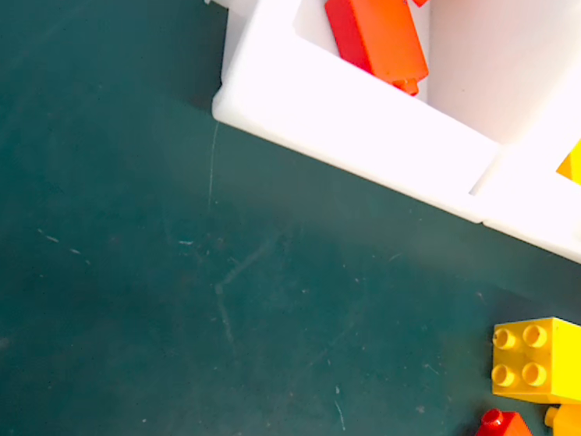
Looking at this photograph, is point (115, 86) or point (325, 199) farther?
point (325, 199)

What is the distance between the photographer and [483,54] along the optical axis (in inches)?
8.77

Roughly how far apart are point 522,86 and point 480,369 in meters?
0.11

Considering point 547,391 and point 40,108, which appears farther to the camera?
point 547,391

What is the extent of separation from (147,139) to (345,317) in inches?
3.61

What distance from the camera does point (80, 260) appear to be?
15.4cm

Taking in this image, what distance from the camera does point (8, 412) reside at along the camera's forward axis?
0.14 metres

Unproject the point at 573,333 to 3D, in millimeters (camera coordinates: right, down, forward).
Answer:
(125, 48, 221)

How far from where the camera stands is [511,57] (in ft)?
0.69

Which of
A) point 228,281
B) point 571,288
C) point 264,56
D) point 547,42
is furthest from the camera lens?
point 571,288

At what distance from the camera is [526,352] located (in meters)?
0.22

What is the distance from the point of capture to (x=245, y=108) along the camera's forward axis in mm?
160

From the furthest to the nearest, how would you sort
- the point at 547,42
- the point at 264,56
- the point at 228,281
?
1. the point at 547,42
2. the point at 228,281
3. the point at 264,56

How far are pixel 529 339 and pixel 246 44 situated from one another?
0.17 m

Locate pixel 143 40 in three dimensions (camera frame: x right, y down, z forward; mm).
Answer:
(-47, -52, 181)

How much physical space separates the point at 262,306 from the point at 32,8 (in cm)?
10.8

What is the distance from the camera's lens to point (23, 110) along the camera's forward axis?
15.7cm

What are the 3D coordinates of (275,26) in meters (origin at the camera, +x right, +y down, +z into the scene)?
(-0.004, -0.047, 0.149)

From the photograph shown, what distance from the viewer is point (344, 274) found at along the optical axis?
202 millimetres

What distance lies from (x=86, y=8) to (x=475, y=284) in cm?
18.4

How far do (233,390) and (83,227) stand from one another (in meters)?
0.07

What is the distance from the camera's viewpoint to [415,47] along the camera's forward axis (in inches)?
9.02

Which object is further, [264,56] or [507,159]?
[507,159]
